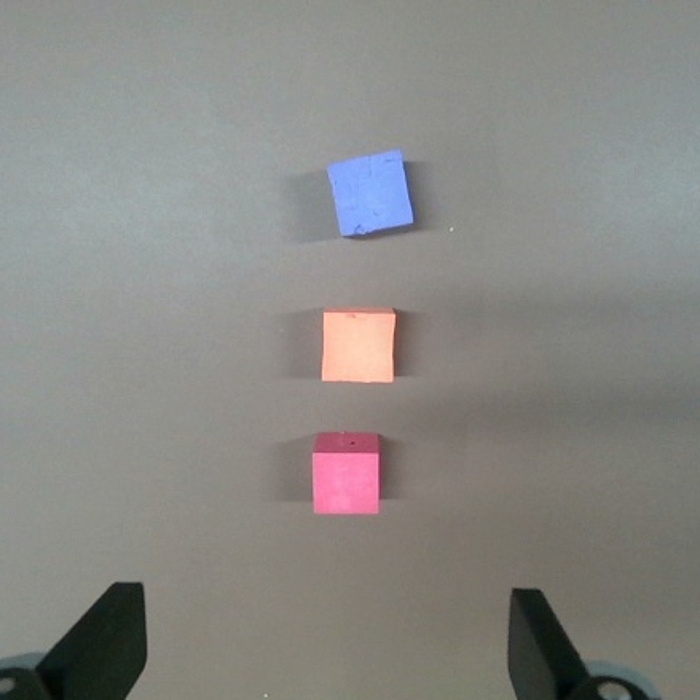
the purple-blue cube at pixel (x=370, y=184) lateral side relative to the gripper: right
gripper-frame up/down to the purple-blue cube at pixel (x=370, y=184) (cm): up: 20
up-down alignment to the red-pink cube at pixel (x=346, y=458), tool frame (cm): down: 3
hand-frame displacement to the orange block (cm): right: 0; up: 8; forward: 38
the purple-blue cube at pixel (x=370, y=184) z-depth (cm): 51
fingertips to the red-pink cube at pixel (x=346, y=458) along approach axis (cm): 39
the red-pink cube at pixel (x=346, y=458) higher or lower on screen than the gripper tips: higher
